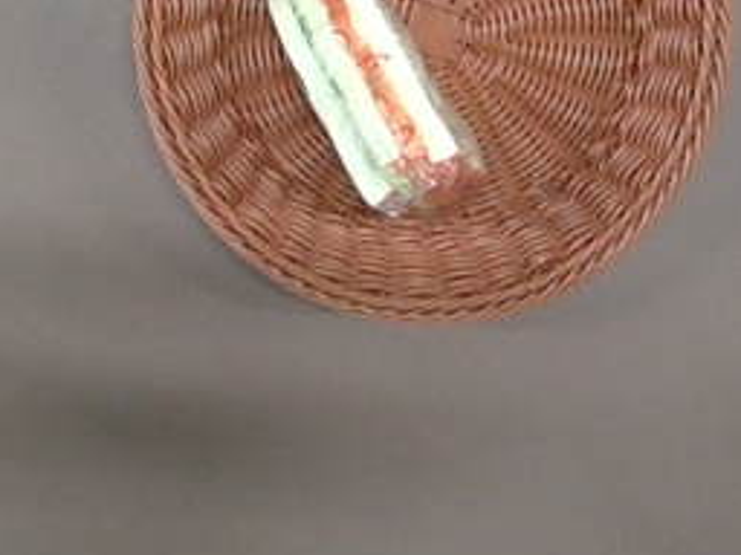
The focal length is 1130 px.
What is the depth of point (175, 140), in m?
0.56
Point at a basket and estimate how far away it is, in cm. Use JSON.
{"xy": [594, 154], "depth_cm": 60.0}
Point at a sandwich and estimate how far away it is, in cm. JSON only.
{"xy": [369, 82], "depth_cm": 51.4}
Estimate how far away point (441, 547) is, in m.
0.67
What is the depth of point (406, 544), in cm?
67.0
